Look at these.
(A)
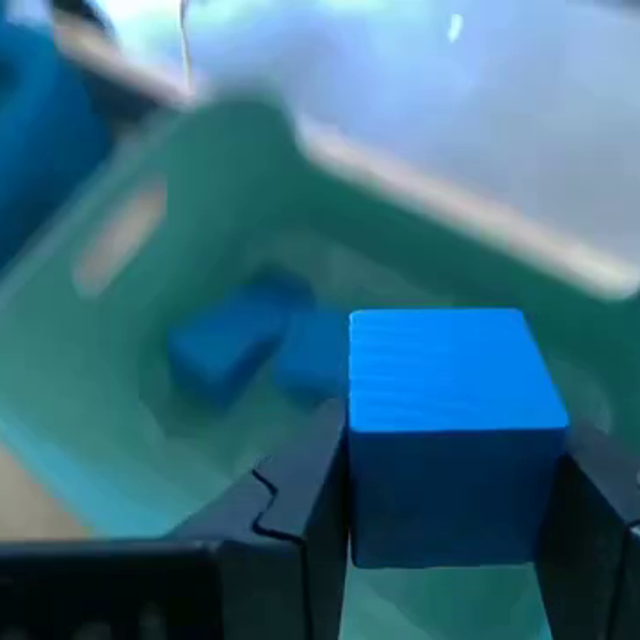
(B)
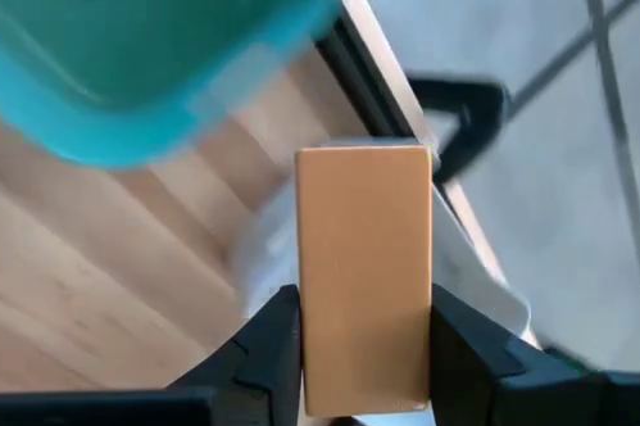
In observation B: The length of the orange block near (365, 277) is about 5.7 centimeters.
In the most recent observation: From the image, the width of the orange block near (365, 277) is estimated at 2.8 centimeters.
